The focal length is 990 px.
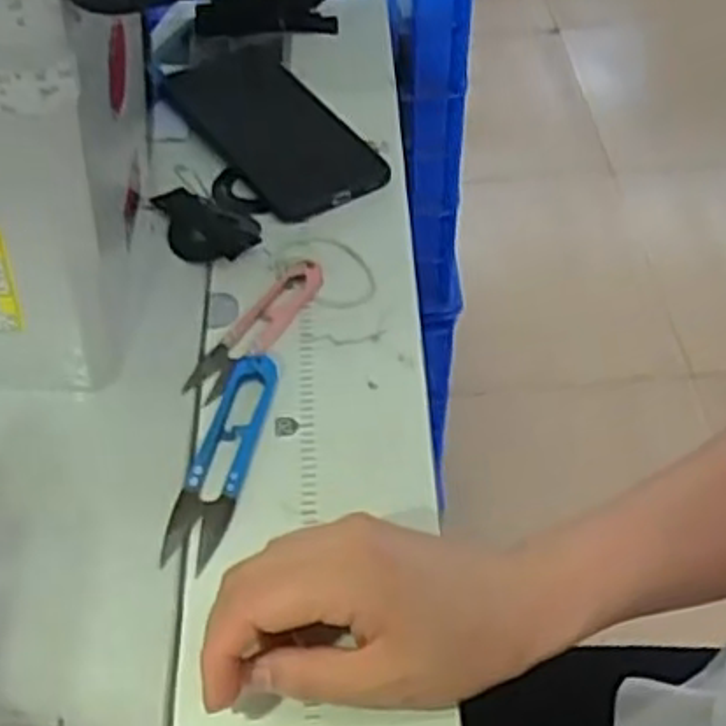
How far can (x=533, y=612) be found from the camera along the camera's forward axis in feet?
1.225

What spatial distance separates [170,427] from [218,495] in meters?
0.049

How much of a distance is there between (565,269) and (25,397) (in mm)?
1502

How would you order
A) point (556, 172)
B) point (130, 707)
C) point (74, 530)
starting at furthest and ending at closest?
point (556, 172) > point (74, 530) > point (130, 707)

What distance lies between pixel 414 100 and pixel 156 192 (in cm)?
30.6

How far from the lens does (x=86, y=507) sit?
44.6 centimetres

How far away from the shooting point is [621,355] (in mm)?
1949

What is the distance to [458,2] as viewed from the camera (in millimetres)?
767

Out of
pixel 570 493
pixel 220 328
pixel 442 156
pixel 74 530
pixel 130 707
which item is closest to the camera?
pixel 130 707

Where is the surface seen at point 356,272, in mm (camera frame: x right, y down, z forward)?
(-3, -49, 545)

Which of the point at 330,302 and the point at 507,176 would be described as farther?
the point at 507,176

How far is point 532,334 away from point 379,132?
4.335ft

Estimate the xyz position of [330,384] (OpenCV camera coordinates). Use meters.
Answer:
(-0.016, 0.011, 0.496)

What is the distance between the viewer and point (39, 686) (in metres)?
0.387

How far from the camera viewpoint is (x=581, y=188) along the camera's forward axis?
1.788 meters

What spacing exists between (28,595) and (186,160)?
0.981 feet

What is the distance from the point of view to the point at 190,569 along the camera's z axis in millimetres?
429

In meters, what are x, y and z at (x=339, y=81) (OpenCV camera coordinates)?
(-0.015, -0.186, 0.662)

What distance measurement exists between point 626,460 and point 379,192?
0.900 m

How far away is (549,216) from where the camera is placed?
1.798m

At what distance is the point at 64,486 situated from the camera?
452mm

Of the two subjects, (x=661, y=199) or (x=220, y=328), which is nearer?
(x=220, y=328)

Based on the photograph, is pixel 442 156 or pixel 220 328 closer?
pixel 220 328
